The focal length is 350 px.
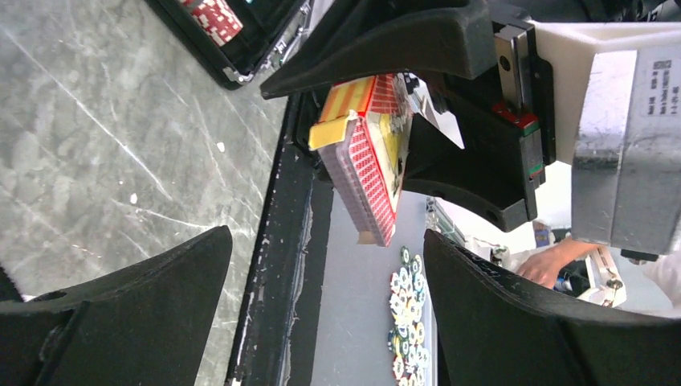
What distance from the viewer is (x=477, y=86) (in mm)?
152

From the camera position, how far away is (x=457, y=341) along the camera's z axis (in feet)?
0.341

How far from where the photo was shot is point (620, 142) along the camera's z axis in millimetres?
75

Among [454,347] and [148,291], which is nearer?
[148,291]

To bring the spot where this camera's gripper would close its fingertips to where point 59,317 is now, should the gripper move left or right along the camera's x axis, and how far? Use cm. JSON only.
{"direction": "left", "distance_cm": 4.2}

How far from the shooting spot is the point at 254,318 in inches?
14.23

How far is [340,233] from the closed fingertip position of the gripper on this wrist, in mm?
370

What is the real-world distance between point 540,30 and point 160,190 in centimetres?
29.1

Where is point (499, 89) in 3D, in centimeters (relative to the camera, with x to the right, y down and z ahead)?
(6.6, -4.3, 14.2)

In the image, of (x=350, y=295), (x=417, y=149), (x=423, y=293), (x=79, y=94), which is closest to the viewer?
(x=417, y=149)

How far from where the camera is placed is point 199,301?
0.381ft

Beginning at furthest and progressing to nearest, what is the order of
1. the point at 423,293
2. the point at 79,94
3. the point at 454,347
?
the point at 423,293 → the point at 79,94 → the point at 454,347

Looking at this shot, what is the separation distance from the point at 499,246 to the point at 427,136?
93.7 centimetres

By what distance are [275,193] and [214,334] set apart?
0.545 feet

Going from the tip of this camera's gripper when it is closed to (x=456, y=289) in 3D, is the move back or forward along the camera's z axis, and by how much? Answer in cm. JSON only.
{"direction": "back", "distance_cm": 4.4}

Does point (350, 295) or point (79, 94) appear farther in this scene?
point (350, 295)

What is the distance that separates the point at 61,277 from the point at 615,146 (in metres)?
0.298

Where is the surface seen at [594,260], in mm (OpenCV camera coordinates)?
(634, 163, 852)

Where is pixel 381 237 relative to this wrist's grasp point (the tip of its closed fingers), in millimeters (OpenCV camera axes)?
(25, 2, 7)

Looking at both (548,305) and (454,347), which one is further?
(454,347)

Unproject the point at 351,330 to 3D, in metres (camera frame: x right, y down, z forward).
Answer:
(0.017, 0.195, 0.502)

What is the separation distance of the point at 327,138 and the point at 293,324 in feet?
1.077

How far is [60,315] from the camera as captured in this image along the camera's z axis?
0.193ft

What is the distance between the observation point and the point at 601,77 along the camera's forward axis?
0.086m

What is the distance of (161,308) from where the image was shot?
9.2cm

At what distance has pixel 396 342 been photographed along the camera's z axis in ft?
1.977

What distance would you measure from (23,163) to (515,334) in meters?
0.289
